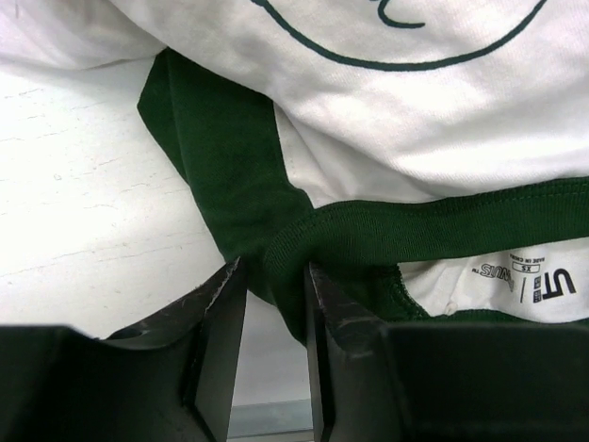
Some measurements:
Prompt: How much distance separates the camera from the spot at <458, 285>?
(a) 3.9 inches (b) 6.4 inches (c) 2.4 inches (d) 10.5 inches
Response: b

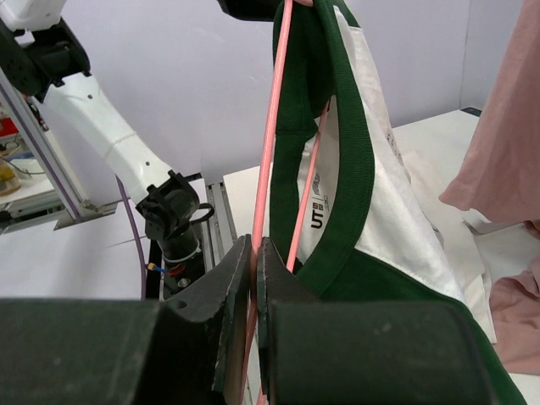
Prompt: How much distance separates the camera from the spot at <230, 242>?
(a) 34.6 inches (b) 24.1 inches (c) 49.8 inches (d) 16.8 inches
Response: b

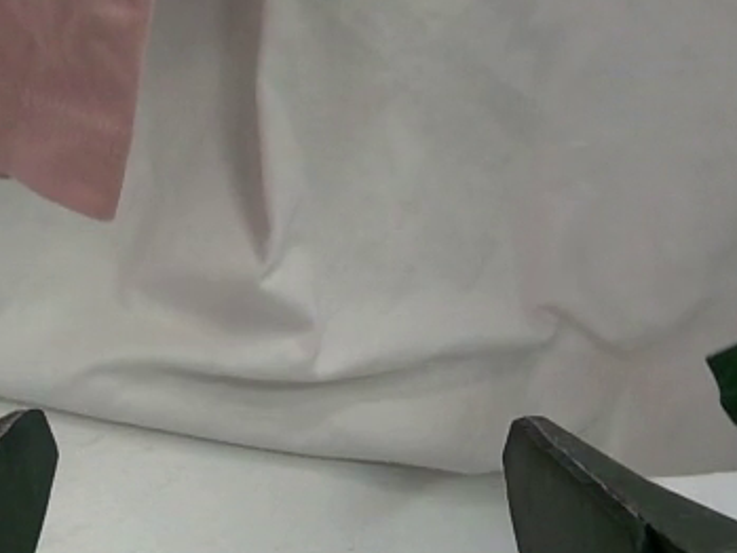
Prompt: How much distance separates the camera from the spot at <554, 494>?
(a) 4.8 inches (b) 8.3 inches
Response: a

